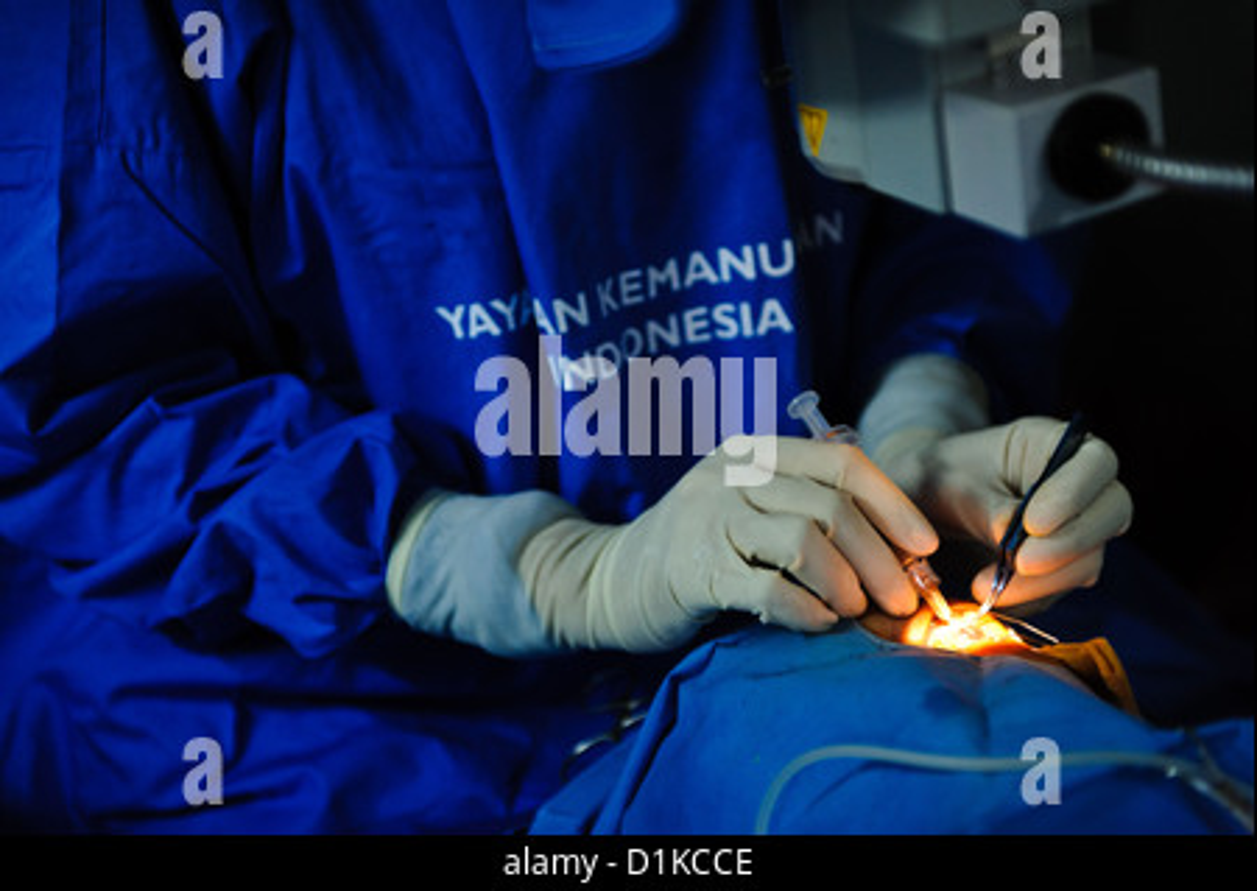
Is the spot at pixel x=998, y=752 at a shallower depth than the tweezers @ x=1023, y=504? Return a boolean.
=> True
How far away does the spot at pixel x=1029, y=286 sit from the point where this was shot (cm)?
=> About 110.5 centimetres
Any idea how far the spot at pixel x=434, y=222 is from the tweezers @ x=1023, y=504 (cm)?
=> About 29.2 centimetres
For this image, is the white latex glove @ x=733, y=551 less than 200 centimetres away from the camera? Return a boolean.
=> True
